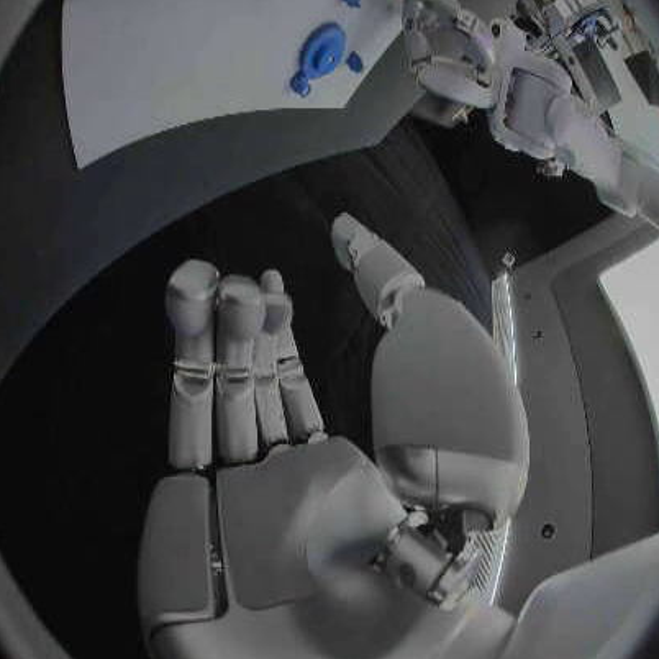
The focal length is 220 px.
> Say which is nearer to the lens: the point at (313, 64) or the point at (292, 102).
the point at (313, 64)
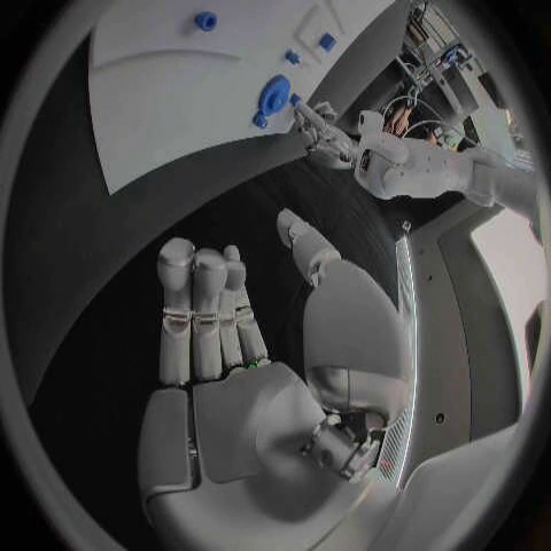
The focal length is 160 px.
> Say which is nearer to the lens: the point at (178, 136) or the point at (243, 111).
the point at (178, 136)
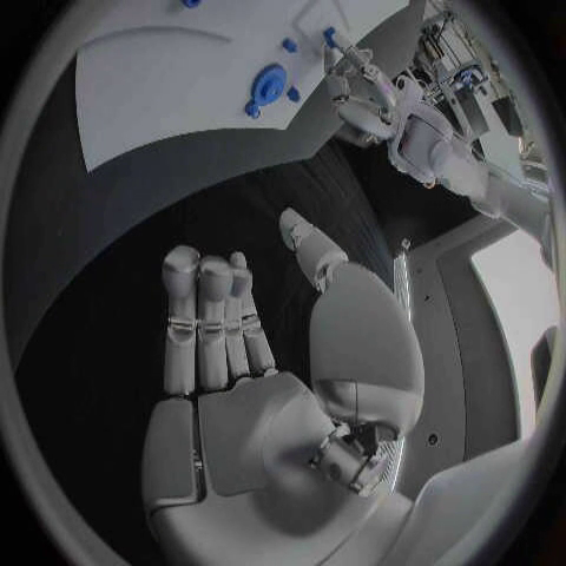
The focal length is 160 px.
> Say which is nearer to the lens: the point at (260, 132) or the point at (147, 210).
the point at (147, 210)
